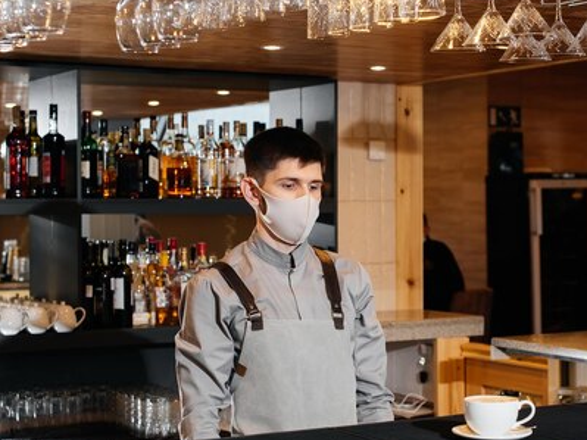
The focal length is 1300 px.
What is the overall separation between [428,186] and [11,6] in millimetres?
8477

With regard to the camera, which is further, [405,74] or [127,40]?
[405,74]

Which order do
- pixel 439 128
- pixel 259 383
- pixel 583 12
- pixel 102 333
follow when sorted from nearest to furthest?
1. pixel 259 383
2. pixel 583 12
3. pixel 102 333
4. pixel 439 128

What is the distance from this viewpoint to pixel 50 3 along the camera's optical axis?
264 cm

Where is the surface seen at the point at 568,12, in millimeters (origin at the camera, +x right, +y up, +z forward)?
(925, 697, 4324)

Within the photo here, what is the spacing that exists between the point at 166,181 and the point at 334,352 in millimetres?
2400

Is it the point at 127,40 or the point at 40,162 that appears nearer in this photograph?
the point at 127,40

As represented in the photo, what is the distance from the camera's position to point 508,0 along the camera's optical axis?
13.5 ft

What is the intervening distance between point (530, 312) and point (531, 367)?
17.1 feet

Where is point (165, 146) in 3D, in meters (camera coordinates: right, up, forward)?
(-0.58, 0.33, 5.86)

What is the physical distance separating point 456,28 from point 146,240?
2831mm

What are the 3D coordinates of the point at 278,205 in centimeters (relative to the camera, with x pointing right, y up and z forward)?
(-4, 4, 355)

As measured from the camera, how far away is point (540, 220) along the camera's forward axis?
10.4 m

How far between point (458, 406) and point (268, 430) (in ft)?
9.14

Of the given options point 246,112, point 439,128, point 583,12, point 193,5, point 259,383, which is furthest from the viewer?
point 439,128

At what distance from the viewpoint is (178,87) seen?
599 cm

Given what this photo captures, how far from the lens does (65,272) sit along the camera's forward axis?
18.0 ft

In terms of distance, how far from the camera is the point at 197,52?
5064 mm

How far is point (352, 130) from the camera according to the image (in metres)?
6.30

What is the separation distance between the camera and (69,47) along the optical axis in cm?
495

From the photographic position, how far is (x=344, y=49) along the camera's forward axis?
16.6ft

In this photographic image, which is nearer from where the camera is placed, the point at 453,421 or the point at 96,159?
the point at 453,421

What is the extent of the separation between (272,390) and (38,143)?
93.1 inches
